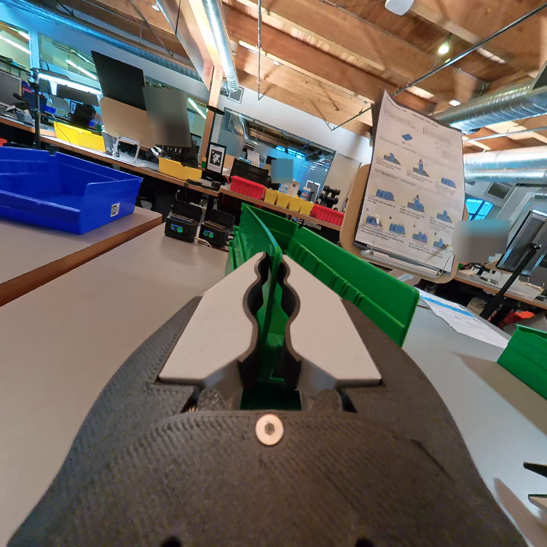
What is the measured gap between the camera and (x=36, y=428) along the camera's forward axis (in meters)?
0.17

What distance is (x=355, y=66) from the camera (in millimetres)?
4621

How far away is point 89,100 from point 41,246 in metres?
1.82

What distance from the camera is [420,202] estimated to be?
23.02 inches

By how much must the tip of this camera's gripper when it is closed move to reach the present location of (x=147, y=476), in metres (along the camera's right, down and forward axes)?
(-0.024, 0.053, -0.109)

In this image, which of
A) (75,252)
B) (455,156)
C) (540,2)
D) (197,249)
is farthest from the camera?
(540,2)

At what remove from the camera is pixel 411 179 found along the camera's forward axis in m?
0.59

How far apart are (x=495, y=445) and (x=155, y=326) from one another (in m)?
0.48

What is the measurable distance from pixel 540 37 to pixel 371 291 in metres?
4.70

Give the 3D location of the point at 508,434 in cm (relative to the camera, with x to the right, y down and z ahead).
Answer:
(34.2, 23.5, 33.4)

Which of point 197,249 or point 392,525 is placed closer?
point 392,525

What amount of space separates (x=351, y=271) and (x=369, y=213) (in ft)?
1.27

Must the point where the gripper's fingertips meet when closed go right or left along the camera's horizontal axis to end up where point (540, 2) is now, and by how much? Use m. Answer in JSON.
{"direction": "right", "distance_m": 2.846}

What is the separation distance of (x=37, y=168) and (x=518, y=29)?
15.192 ft

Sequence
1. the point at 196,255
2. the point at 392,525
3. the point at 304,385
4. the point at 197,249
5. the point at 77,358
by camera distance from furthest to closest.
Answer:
the point at 197,249, the point at 196,255, the point at 77,358, the point at 304,385, the point at 392,525

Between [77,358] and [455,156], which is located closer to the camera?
[77,358]

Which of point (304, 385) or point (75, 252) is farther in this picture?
point (75, 252)

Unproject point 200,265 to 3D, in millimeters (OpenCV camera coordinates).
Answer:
(-165, -18, 517)

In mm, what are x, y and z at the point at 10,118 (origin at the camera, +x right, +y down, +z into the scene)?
(-1773, -1043, 1548)

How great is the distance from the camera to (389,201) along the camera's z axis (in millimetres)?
567

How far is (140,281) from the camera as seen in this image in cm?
38.5

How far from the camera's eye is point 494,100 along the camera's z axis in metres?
2.94

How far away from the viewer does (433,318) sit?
0.71 m

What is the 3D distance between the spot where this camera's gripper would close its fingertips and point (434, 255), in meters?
0.60

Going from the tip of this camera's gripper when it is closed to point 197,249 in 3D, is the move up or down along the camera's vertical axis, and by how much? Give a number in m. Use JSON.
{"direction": "up", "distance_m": 0.047}

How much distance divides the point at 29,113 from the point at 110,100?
1.01 metres

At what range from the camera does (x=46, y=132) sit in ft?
5.30
